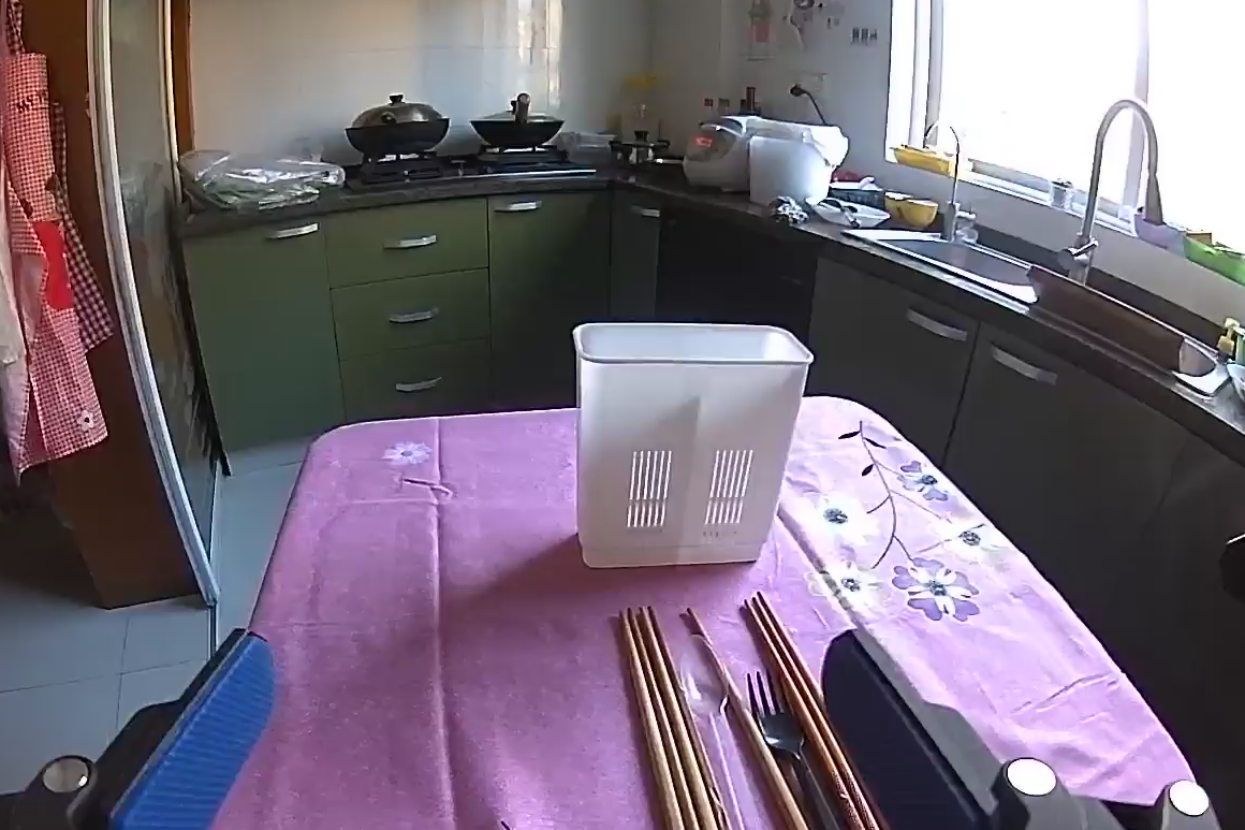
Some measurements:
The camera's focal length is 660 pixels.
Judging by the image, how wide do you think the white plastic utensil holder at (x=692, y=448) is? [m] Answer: 0.139 m
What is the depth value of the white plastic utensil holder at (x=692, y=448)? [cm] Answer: 40.6 cm
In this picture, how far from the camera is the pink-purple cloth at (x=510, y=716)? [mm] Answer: 348 mm
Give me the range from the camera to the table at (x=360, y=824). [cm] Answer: 28.3 cm
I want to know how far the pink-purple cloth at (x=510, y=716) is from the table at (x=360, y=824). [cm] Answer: 10.5 cm
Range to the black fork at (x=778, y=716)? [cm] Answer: 33.8 cm
